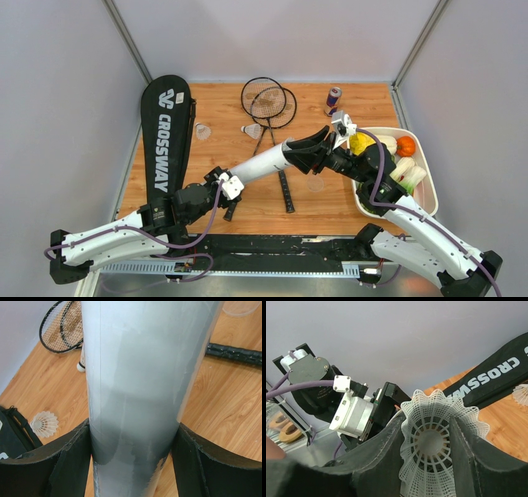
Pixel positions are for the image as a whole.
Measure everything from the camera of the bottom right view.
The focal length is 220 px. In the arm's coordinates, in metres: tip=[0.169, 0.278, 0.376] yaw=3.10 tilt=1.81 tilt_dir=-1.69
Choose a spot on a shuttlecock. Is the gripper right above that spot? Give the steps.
Shuttlecock: pixel (432, 447)
Going straight down, the gripper lands at: (421, 421)
Gap right in the picture ~ 0.003 m
Gap up in the picture ~ -0.011 m
Picture right, in the arm's axes = (cos(yaw), sin(yaw)) = (cos(3.10), sin(3.10)) = (-0.999, 0.042)
Picture up, in the arm's axes = (-sin(yaw), cos(yaw)) = (-0.042, -0.999)
Move = gap right * picture right + gap up * picture up = 0.003 * (-0.999, 0.042) + (-0.011) * (-0.042, -0.999) = (-0.003, 0.011) m
New position = tip + move = (0.169, 0.278) + (-0.003, 0.011) = (0.166, 0.289) m
Length of the move = sqrt((-0.003)**2 + 0.011**2) = 0.011 m
Lined up (within 0.02 m)? 0.011 < 0.02, so yes
